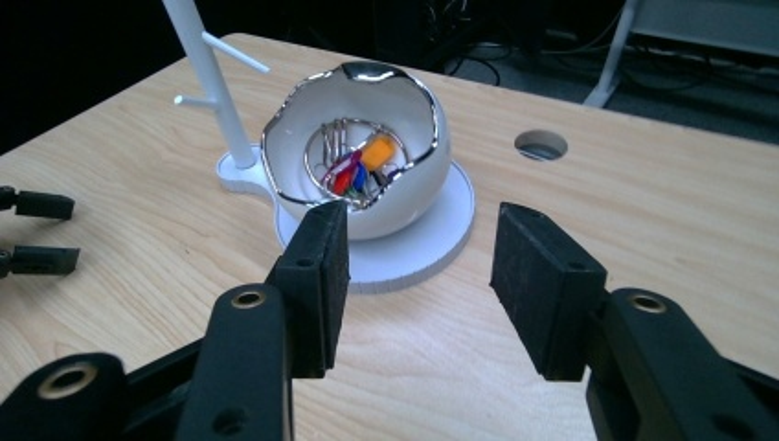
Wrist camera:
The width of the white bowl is 0.127 m.
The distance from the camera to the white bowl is 0.333 m.
